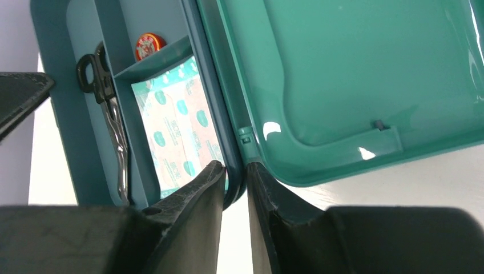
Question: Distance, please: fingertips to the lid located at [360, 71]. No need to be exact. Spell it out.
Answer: four inches

